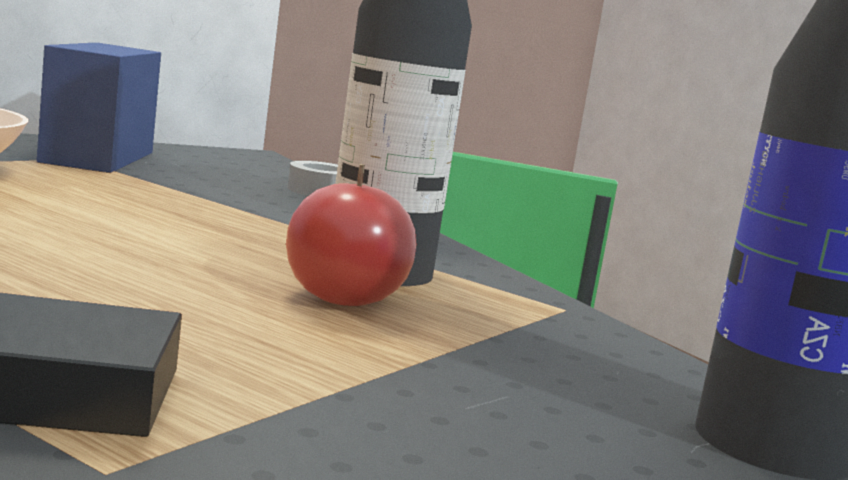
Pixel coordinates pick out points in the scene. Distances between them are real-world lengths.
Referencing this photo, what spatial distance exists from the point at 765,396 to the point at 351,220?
0.19 meters

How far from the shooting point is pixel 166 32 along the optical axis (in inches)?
35.58

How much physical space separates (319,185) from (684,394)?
37.9 centimetres

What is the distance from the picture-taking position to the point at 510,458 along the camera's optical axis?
12.80 inches

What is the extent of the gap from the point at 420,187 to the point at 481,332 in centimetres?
9.0

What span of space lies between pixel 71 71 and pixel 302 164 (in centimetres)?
17.6

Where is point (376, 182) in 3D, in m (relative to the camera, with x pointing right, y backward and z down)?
(-0.024, -0.503, -0.029)

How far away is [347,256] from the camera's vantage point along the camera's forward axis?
438mm

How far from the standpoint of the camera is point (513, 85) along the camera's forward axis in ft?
13.21

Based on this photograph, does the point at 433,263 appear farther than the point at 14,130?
No

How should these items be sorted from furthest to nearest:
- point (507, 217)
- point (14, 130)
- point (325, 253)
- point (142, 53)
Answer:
point (507, 217)
point (142, 53)
point (14, 130)
point (325, 253)

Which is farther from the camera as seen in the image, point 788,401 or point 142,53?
point 142,53

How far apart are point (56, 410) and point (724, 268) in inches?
140.63

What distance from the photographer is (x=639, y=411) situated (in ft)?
1.27

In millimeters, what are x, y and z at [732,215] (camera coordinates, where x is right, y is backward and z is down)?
(1138, -3619, -90)

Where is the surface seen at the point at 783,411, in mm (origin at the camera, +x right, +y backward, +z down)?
(126, -343, 60)

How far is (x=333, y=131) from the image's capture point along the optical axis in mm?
3626

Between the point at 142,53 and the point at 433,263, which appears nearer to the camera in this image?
the point at 433,263

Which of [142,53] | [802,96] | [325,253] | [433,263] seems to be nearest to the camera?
[802,96]

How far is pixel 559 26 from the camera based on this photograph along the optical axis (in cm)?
407.9

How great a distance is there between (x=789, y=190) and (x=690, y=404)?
11.0cm

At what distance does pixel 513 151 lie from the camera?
4117 millimetres

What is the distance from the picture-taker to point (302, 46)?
3471mm
